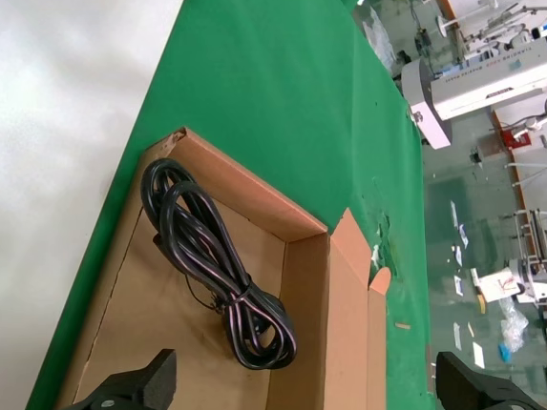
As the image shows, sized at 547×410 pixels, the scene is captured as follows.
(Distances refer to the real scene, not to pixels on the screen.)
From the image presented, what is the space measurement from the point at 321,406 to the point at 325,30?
50.3 cm

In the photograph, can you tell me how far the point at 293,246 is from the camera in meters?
0.37

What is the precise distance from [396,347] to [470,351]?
2912 millimetres

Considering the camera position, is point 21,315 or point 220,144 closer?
point 21,315

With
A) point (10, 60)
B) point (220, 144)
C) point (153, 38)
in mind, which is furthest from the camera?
point (220, 144)

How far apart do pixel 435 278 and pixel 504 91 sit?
1.41 metres

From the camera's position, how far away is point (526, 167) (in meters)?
5.32

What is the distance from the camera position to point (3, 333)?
0.19 m

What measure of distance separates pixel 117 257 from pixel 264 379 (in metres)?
0.17

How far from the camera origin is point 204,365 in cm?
27.6

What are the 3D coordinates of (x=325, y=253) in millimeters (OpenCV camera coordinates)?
(47, 44, 343)

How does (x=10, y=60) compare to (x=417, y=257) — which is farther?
(x=417, y=257)

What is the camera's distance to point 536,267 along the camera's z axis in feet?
15.83

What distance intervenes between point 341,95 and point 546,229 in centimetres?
572.5

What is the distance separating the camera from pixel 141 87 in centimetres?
28.9

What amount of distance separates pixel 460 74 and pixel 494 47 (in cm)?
286.3

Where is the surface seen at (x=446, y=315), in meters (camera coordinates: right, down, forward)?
(1.271, 0.812, 2.707)

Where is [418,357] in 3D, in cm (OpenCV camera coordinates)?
(21.9, 23.0, 55.6)

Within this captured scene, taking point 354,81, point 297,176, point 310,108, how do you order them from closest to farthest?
point 297,176 < point 310,108 < point 354,81

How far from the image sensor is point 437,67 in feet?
12.77

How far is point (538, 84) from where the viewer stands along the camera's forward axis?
243.1cm

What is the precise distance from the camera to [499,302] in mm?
3786

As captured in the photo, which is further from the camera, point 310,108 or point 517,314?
point 517,314
